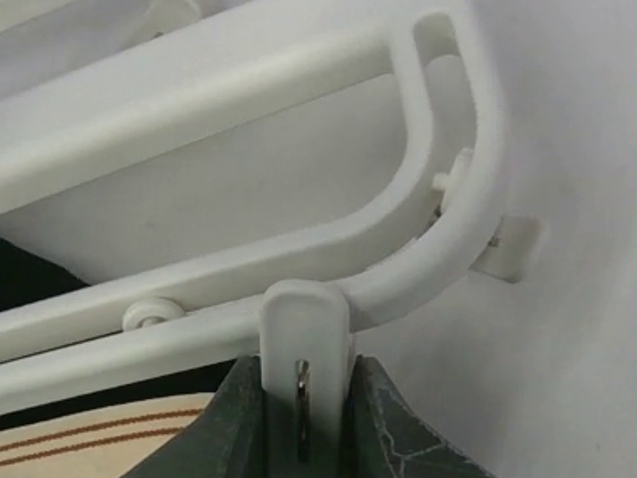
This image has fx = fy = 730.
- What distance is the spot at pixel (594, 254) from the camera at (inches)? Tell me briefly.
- Estimated at 8.3 inches.
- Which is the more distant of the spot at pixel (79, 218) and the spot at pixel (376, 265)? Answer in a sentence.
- The spot at pixel (79, 218) lies farther out.
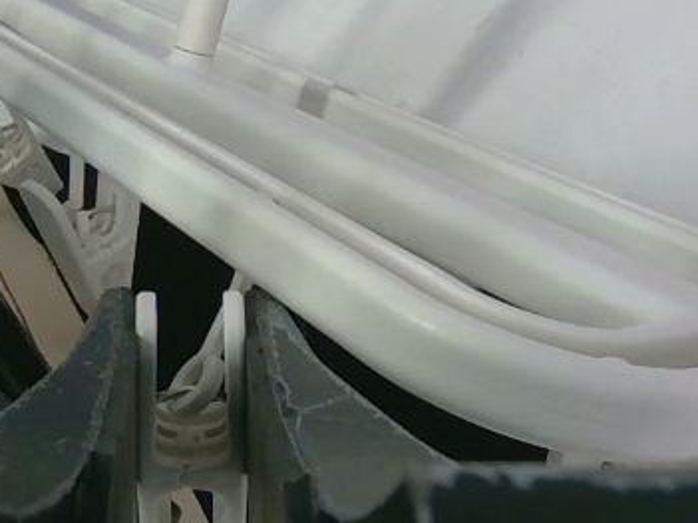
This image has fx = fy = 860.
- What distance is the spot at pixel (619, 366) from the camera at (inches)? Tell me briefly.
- Estimated at 4.8 inches.
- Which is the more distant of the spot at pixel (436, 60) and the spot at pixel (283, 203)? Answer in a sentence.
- The spot at pixel (436, 60) lies farther out.
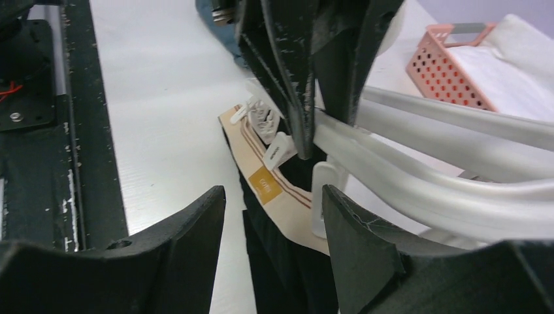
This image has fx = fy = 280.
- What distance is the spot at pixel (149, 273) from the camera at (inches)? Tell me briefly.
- Estimated at 2.4 inches.
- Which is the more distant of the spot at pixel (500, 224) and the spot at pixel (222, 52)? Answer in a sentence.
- The spot at pixel (222, 52) lies farther out.
